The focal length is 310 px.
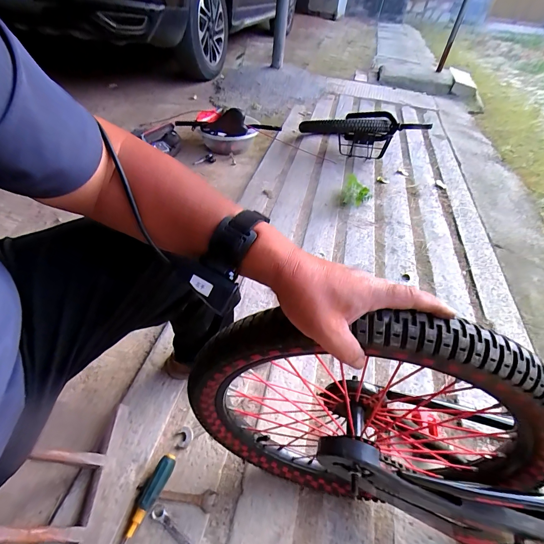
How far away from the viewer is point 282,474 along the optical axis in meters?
0.586

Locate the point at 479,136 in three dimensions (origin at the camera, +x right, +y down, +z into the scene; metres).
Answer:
(1.113, -0.729, 1.658)

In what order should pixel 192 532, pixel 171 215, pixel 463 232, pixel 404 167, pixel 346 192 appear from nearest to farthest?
pixel 171 215
pixel 192 532
pixel 463 232
pixel 346 192
pixel 404 167

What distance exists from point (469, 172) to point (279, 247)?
151.2 centimetres

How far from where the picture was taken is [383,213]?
1.269 metres

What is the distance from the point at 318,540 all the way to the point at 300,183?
4.199ft

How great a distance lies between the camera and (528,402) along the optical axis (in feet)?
0.981

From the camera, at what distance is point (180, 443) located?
661mm

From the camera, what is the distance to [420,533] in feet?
1.873

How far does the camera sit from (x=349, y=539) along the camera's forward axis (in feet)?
1.849

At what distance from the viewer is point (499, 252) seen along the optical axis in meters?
1.092

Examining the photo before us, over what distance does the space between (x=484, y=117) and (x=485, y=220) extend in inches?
42.63

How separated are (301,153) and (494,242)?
98.7 centimetres

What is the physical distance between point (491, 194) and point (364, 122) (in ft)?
2.085

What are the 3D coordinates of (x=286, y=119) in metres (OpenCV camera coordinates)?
(0.103, -1.118, 2.254)

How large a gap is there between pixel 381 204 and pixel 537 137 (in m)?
1.219

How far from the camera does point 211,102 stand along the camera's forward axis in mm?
2562

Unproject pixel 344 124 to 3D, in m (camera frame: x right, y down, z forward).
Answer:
(0.343, -0.697, 1.458)

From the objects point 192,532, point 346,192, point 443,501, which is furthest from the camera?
point 346,192

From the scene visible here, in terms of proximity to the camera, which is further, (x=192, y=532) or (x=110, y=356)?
(x=110, y=356)

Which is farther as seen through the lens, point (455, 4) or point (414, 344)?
point (455, 4)

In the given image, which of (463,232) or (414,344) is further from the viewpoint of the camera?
(463,232)

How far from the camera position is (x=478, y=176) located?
142.2 centimetres
